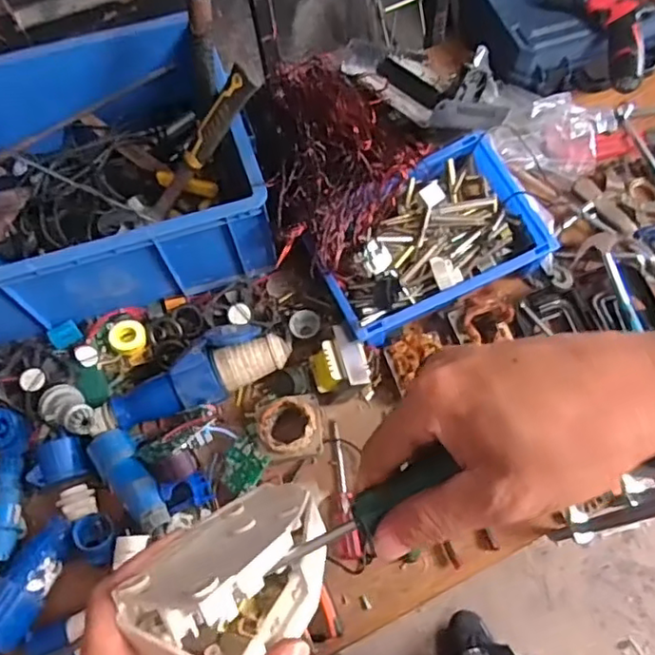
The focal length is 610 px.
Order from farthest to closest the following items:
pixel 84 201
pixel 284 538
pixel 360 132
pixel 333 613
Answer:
1. pixel 84 201
2. pixel 360 132
3. pixel 333 613
4. pixel 284 538

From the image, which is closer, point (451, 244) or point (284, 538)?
point (284, 538)

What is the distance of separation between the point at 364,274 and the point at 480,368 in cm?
60.6

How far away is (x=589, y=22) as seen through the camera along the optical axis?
0.967 m

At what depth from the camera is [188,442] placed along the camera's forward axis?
0.763m

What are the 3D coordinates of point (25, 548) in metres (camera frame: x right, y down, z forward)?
(-0.355, 0.261, 0.755)

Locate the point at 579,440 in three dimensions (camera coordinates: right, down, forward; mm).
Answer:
(86, 38, 201)

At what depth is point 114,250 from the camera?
2.489ft

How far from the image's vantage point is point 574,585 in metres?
1.372

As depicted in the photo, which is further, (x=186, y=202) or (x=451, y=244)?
(x=186, y=202)

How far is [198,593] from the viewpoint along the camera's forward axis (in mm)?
233

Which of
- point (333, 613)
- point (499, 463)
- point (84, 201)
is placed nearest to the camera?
point (499, 463)

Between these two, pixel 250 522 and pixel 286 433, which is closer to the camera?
pixel 250 522

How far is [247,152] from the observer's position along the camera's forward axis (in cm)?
79.9

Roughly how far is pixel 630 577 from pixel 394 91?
121.0cm

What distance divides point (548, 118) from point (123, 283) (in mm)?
713

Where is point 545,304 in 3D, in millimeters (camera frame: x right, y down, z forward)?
(326, -34, 889)

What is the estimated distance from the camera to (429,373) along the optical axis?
230 mm

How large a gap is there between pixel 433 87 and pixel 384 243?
0.275 m

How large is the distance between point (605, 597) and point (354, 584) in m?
0.912

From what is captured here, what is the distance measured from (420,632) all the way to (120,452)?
2.890 ft

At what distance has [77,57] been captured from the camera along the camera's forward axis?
937mm

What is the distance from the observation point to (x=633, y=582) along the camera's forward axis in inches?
53.83
